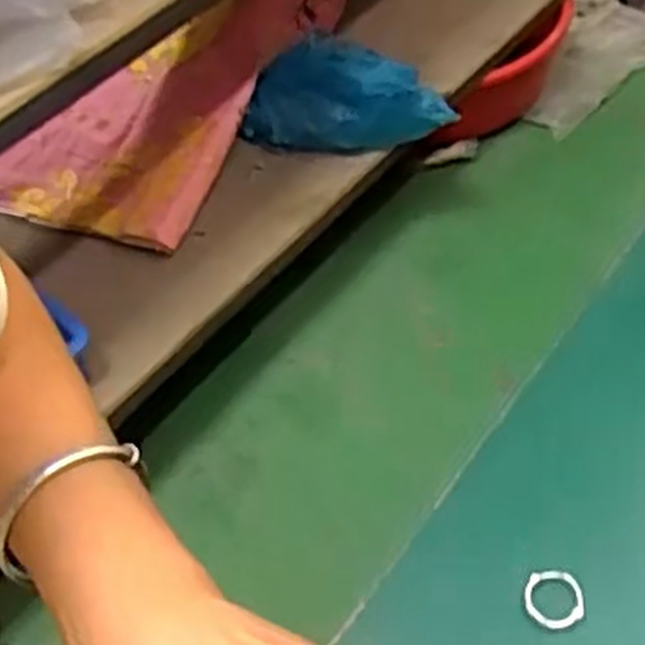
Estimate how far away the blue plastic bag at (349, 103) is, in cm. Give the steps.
Endpoints: (247, 105), (456, 117)
Actual size ~ 28.5 cm
Size in pixels = sqrt((456 - 247)**2 + (117 - 105)**2) = 209 px
Focal length ~ 940 px
Depth = focal length * actual size / size in pixels = 940 * 28.5 / 209 = 128.2 cm
